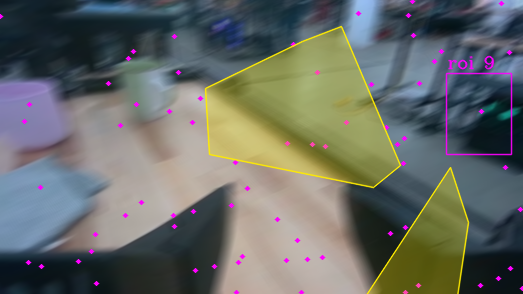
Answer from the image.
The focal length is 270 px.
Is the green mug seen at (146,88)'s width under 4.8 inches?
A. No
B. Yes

B. Yes

